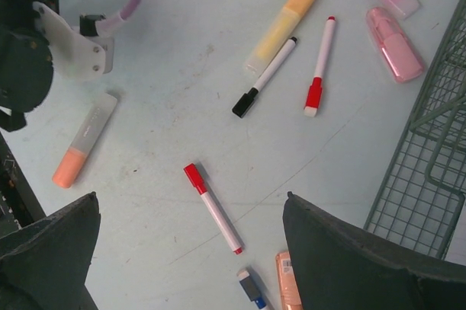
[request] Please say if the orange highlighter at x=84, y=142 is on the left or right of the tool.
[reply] Should be left.
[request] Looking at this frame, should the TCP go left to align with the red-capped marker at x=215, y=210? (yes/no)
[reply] No
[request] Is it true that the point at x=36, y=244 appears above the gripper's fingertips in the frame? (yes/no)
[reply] No.
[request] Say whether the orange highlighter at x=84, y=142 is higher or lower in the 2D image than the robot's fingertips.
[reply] The orange highlighter at x=84, y=142 is higher in the 2D image.
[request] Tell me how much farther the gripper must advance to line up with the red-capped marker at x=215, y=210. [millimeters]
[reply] Roughly 95 mm.
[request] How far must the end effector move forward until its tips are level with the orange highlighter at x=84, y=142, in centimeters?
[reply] Something like 17 cm.
